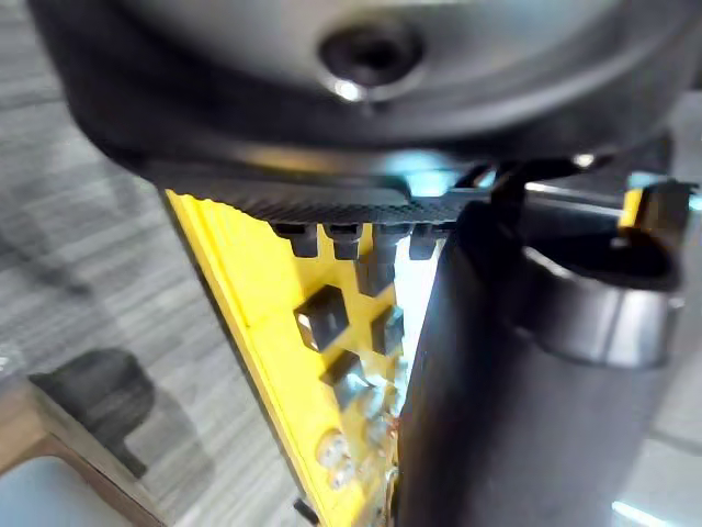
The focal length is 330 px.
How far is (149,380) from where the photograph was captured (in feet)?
2.309

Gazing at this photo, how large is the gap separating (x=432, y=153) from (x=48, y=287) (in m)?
0.729

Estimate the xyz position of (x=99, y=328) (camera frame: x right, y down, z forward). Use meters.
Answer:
(-0.496, 0.090, 0.612)

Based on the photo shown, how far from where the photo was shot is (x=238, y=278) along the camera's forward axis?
576mm

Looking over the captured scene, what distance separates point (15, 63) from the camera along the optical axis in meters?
0.449

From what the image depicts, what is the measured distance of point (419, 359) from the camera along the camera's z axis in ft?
0.242

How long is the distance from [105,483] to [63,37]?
1.797 ft

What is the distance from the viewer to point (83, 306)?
23.04 inches

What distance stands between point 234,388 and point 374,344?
1.313 ft

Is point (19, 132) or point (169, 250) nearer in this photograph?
point (19, 132)

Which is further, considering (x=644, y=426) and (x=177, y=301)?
(x=177, y=301)

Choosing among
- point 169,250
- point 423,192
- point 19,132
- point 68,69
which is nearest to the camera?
point 68,69

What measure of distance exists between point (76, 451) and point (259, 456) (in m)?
0.667

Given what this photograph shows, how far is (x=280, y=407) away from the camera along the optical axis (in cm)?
71.7

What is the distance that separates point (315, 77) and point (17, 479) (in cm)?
65.2

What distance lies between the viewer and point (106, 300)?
2.002 ft

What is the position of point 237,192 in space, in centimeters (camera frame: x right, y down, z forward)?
(-2.4, -1.7, 6.2)

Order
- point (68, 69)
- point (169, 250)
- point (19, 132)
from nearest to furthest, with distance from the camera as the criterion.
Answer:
point (68, 69) → point (19, 132) → point (169, 250)

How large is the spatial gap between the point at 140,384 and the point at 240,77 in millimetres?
831

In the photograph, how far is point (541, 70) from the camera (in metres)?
0.039

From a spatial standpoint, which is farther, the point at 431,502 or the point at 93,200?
the point at 93,200

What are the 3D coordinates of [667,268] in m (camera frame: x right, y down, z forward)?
(0.043, -0.002, 0.046)

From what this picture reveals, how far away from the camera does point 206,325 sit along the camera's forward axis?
2.530 ft
